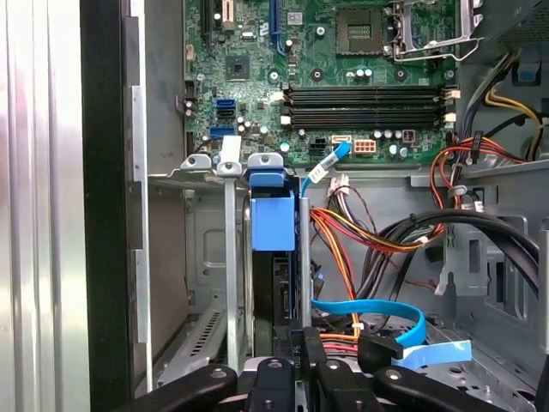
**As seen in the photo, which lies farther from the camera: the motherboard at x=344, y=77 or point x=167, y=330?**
The motherboard at x=344, y=77.

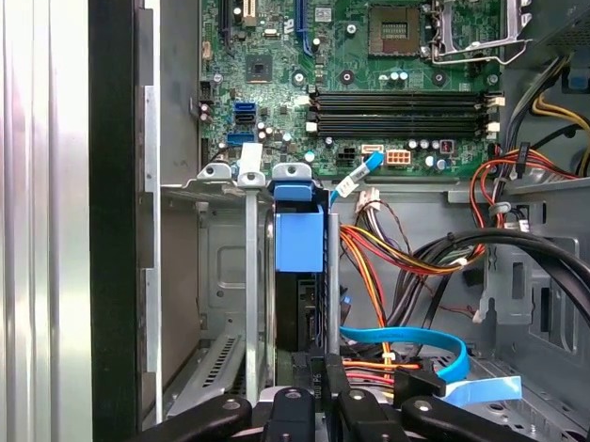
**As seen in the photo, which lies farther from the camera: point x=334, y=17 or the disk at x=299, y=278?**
Point x=334, y=17.

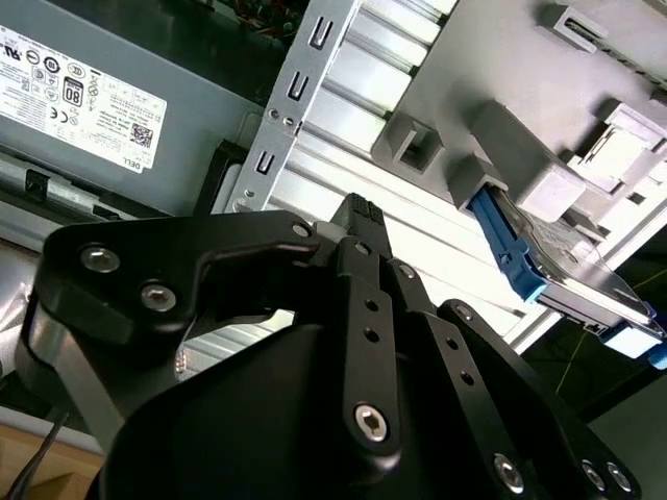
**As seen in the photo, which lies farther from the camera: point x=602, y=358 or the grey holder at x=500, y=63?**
Point x=602, y=358.

